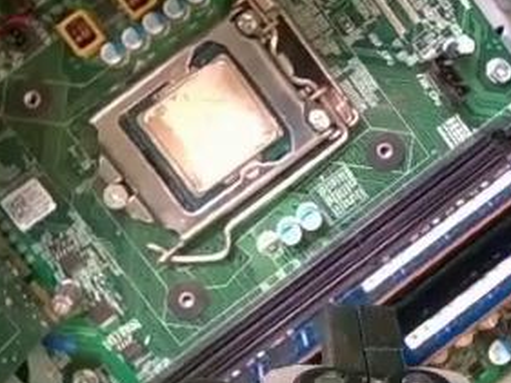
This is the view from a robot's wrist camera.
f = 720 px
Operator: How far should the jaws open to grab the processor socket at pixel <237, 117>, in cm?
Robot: around 5.0 centimetres
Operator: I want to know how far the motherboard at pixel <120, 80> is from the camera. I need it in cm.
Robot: around 21.2 centimetres
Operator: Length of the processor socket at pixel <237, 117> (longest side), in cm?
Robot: around 7.3 centimetres
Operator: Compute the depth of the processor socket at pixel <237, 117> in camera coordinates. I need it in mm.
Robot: around 211 millimetres
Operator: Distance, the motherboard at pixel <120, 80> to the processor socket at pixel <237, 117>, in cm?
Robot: around 3.6 centimetres
